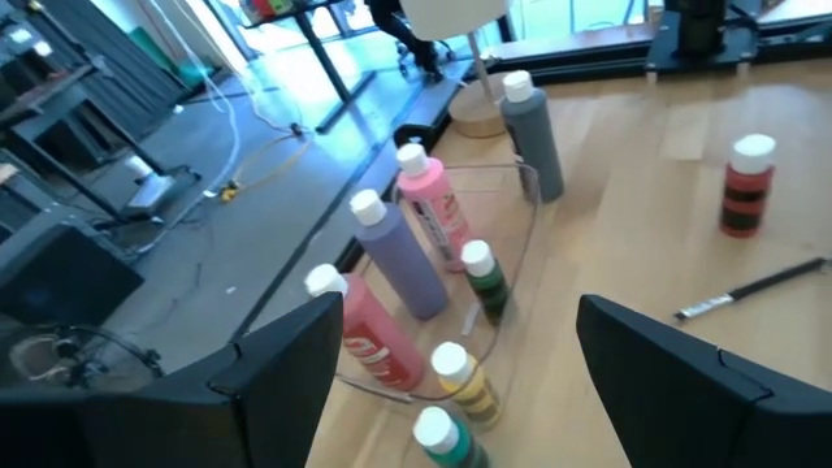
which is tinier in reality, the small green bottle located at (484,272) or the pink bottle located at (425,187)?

the small green bottle

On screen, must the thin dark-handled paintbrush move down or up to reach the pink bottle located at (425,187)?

up

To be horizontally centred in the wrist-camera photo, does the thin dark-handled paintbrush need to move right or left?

left

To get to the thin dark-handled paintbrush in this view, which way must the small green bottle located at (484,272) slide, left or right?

right

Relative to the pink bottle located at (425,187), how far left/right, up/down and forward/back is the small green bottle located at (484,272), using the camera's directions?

right by 5.2 centimeters; down by 8.0 centimeters; back by 3.4 centimeters

